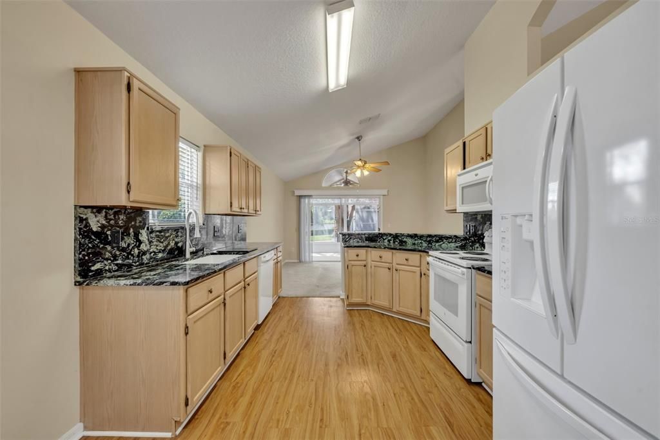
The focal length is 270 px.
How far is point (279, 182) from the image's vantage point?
25.0 feet

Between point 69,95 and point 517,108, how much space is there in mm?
2261

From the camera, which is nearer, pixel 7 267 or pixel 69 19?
pixel 7 267

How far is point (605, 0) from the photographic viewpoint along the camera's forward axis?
2.35 meters

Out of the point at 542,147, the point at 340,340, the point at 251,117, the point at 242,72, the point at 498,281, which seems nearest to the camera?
the point at 542,147

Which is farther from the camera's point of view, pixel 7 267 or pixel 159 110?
pixel 159 110

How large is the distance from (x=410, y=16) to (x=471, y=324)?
2705 millimetres

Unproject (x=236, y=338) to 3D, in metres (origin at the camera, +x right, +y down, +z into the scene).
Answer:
(-0.83, 1.05, 2.39)

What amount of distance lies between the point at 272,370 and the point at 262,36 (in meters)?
2.67

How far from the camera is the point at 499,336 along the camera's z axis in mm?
1177

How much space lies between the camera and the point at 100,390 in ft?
5.13

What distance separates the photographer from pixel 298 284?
5.40 metres

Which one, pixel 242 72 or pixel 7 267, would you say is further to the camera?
pixel 242 72

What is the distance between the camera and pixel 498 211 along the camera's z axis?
117cm

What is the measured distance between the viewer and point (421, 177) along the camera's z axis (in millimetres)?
8320

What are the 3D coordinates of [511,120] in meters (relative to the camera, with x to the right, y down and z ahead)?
(0.72, -0.39, 1.07)

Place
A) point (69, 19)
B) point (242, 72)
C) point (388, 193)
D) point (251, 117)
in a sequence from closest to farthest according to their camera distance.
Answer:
point (69, 19) < point (242, 72) < point (251, 117) < point (388, 193)

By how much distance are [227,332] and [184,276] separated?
2.46ft

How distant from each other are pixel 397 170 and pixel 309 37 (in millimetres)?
6569

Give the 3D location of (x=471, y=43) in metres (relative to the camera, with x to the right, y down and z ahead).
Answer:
(1.72, -2.15, 3.27)

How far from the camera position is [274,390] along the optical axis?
78.4 inches

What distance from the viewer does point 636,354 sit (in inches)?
23.5

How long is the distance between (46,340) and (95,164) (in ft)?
3.16
